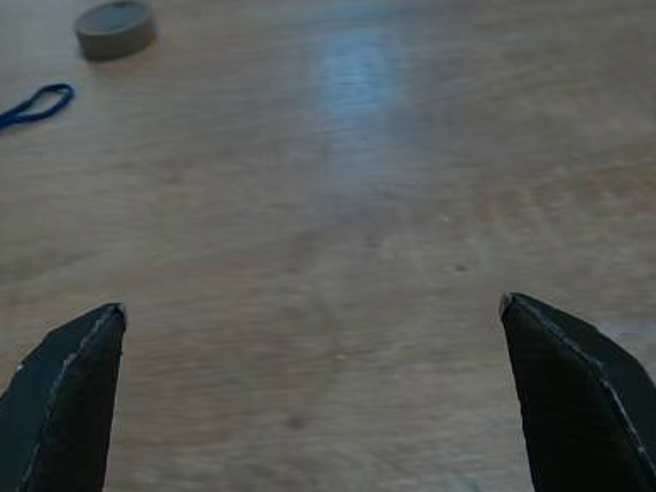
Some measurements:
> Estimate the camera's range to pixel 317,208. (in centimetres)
Its depth is about 29.3 cm.
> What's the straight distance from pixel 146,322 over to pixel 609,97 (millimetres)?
Best guess: 235 mm.
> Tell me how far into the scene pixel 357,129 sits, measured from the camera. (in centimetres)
33.7 cm from the camera.
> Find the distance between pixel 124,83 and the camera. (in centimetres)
Estimated at 39.8 cm.
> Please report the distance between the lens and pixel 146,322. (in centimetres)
25.2 cm, roughly.
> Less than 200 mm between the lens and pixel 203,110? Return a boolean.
False
